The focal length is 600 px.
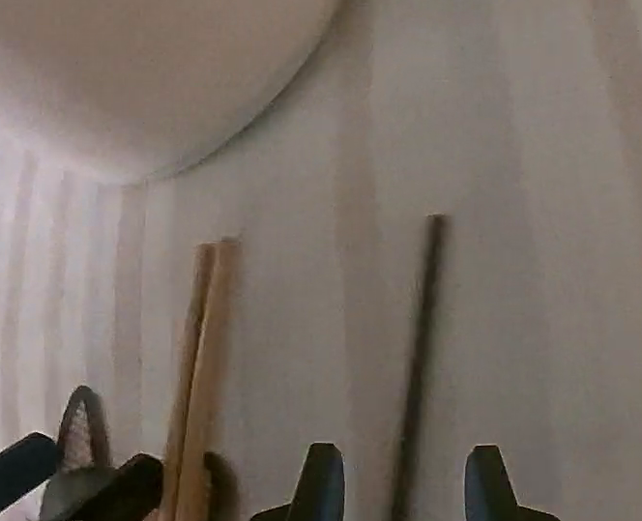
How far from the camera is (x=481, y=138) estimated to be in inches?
6.32

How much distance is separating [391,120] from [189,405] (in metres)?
0.106

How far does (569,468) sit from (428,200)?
80 mm

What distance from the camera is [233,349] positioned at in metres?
0.181

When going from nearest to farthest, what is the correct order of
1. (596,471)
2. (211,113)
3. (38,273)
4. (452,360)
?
(596,471)
(452,360)
(211,113)
(38,273)

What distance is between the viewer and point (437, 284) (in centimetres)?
15.6

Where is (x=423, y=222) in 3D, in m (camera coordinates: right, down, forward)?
(0.028, -0.010, 0.162)

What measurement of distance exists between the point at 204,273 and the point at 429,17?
0.109 metres

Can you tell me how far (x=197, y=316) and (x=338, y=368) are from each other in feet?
0.175

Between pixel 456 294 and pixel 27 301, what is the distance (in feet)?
0.611

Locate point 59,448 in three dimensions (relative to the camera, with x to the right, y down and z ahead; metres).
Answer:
(-0.099, 0.067, 0.200)

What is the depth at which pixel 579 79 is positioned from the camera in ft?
0.497

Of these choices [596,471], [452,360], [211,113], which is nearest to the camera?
[596,471]

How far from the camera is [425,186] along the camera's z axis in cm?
16.5

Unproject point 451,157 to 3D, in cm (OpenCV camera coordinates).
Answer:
(3.6, -2.9, 16.3)

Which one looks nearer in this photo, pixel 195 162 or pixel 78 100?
pixel 78 100

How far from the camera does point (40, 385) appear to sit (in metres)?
0.224

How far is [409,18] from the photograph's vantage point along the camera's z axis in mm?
182

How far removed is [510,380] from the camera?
141 millimetres

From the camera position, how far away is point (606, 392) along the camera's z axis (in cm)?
12.9

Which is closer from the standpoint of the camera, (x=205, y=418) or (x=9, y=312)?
(x=205, y=418)

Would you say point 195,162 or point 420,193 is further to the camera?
point 195,162

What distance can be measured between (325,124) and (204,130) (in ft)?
0.124
